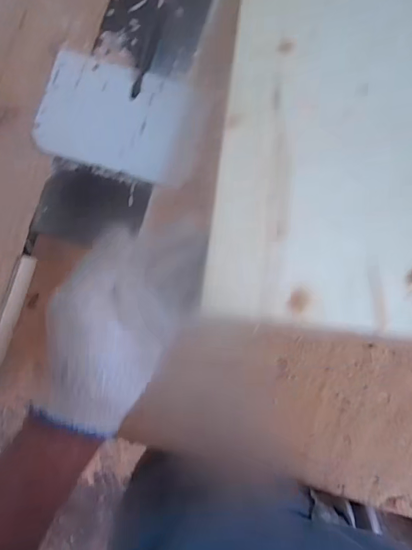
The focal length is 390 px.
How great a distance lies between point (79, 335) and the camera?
25.5 cm

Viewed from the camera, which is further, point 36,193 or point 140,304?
point 36,193

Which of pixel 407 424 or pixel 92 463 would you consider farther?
pixel 92 463

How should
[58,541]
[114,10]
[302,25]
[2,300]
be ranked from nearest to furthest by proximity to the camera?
1. [302,25]
2. [2,300]
3. [114,10]
4. [58,541]

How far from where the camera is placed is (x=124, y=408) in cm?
28.8

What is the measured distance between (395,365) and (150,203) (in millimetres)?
441

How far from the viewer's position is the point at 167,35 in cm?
61.5

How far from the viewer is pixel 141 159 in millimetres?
594

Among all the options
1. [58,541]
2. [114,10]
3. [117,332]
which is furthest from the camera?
[58,541]

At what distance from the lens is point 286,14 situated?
48.0 cm

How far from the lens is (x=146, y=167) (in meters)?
0.59

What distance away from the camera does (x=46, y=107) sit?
1.929 feet

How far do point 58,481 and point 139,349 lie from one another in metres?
0.11

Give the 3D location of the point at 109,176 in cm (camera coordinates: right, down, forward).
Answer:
(-14.6, -14.9, 58.7)

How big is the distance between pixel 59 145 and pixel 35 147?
1.39 inches

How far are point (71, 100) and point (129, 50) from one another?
0.398ft

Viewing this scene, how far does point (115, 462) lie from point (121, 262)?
130.9 centimetres

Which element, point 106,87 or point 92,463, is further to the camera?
point 92,463

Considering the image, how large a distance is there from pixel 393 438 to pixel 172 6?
2.476 ft

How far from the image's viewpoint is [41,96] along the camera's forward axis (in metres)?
0.59

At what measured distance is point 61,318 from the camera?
0.830 feet

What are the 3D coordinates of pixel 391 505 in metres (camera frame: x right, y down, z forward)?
(0.271, 0.337, 0.568)

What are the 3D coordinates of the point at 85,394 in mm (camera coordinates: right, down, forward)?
(-82, 82, 264)
